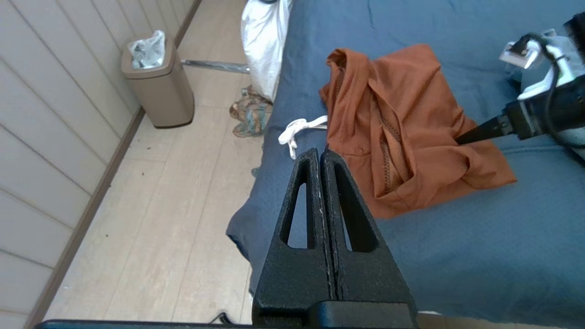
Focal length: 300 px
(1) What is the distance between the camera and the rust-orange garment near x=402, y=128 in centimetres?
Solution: 37.9 centimeters
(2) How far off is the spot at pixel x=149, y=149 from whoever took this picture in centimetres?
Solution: 121.2 centimeters
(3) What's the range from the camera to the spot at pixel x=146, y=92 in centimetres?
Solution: 109.9 centimeters
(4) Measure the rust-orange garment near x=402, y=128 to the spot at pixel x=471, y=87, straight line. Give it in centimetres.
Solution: 28.9 centimeters
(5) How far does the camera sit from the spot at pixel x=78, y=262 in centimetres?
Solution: 100.8 centimeters
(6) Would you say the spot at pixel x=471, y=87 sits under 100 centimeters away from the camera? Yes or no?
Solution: yes
